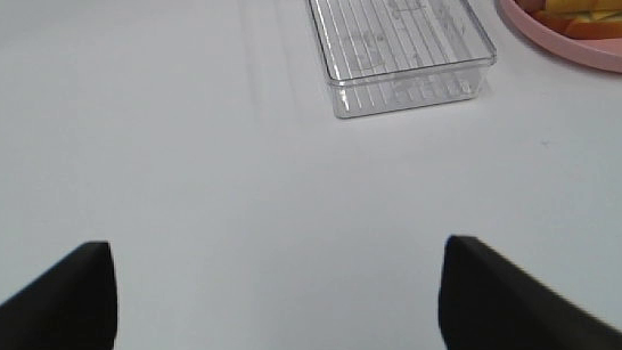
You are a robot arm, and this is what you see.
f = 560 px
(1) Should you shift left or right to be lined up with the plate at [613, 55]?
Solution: It's right for the plate.
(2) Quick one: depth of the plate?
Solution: Its depth is about 0.460 metres.
